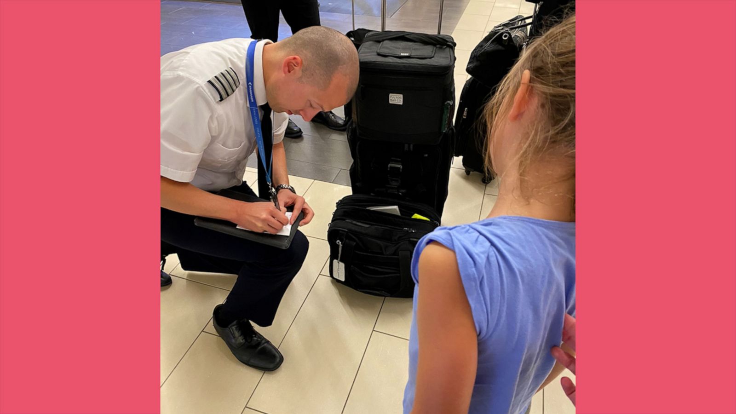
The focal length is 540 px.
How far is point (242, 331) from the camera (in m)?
1.778
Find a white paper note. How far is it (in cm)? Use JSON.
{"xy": [283, 229], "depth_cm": 156.1}
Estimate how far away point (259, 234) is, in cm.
152.3
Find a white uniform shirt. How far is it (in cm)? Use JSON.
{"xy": [208, 119], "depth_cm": 139.1}
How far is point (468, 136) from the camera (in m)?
2.495
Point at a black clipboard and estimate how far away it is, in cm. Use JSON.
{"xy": [246, 232], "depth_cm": 150.9}
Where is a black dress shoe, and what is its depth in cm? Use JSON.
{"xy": [248, 344], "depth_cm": 176.6}
